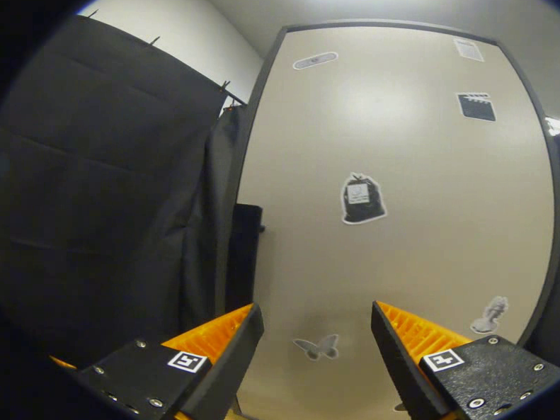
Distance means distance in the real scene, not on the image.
Input: Checking: how far is pixel (358,83) from pixel (406,158)? No need to be exact.
Output: about 13 centimetres
Input: Not the pixel distance, the real one: how far is the door at (393,226) from pixel (398,48)? No need to be exact. Don't guess: give None if it isn't shown.
Output: about 30 centimetres
